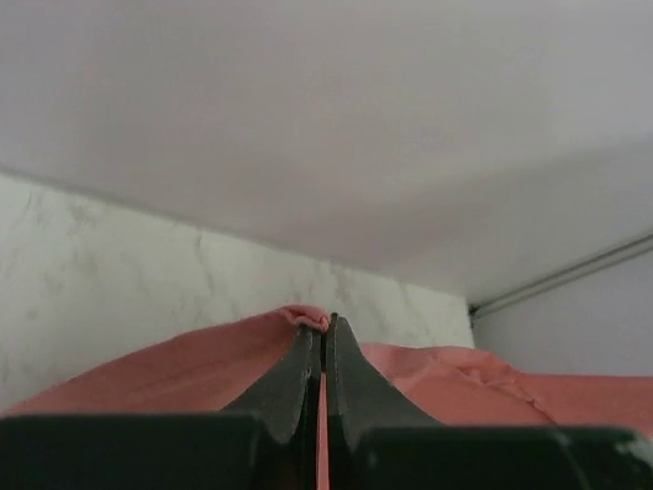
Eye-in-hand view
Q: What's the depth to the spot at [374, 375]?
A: 9.4 cm
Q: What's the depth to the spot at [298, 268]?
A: 81.0 cm
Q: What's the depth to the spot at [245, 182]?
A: 63.9 cm
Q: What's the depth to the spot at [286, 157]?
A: 60.0 cm
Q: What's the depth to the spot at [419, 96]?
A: 52.4 cm
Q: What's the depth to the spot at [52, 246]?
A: 58.5 cm
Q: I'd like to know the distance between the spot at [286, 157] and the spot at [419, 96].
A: 17.4 cm
